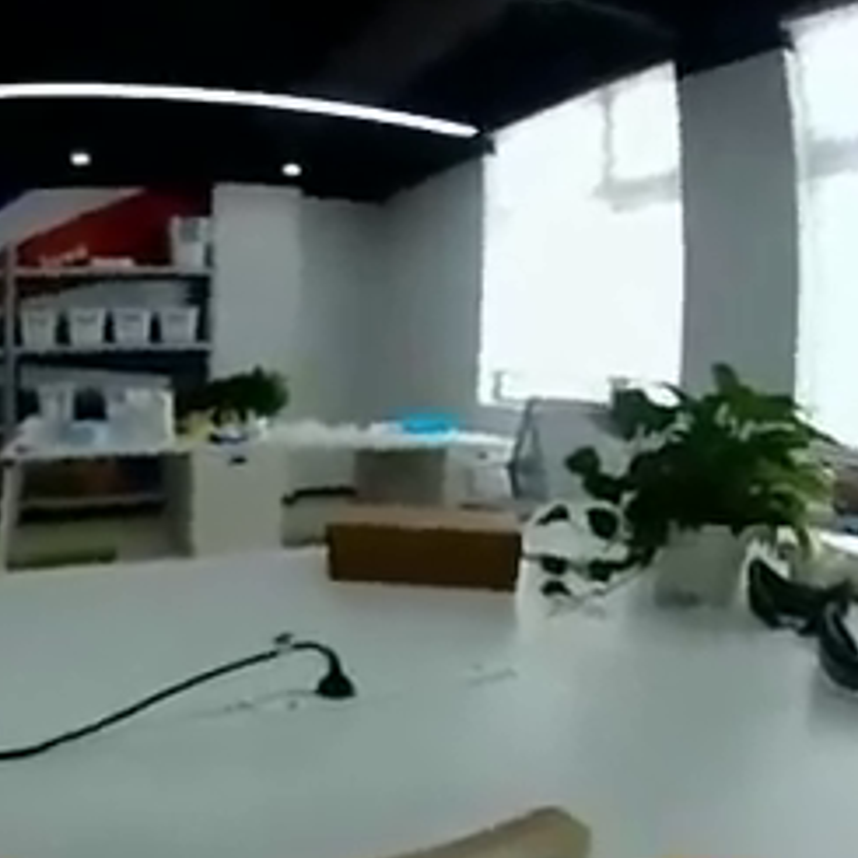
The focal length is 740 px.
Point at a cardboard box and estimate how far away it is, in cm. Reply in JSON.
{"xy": [376, 544], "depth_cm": 115.4}
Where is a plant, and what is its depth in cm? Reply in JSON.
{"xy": [726, 457], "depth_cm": 101.4}
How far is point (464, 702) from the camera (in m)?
0.74
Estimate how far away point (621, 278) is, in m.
3.72
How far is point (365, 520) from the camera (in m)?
1.16
